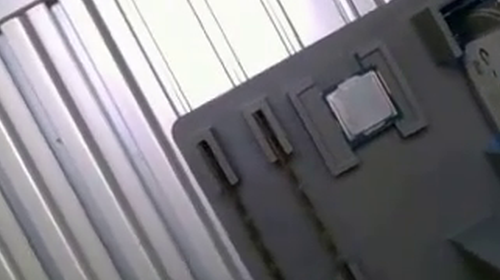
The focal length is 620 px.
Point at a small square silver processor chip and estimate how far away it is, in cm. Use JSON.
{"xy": [360, 101], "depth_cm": 35.8}
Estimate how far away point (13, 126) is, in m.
0.376
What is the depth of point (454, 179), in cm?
37.0
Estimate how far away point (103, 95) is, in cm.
37.6
